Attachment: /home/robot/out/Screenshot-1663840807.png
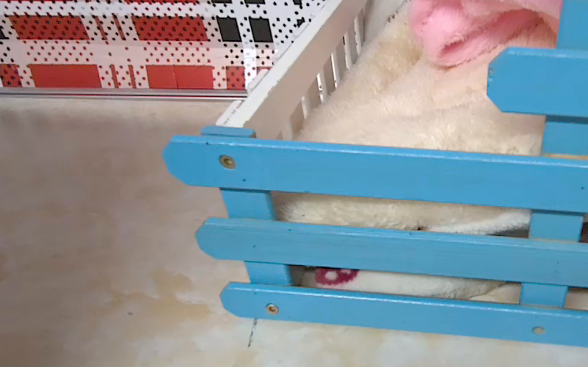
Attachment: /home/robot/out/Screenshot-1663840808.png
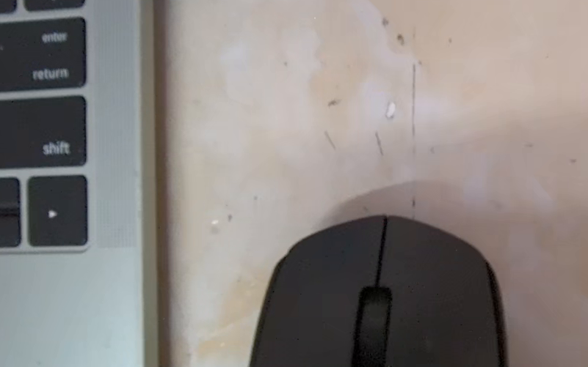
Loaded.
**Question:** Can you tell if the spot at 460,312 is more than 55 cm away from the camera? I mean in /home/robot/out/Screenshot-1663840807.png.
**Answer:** Nope.

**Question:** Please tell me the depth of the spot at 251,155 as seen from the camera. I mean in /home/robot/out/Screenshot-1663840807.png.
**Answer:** 21.4 cm.

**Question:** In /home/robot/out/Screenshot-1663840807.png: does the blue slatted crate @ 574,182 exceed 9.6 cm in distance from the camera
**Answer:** Yep.

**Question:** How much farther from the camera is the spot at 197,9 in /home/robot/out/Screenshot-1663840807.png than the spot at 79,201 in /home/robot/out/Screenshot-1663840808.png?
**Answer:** 36.5 cm.

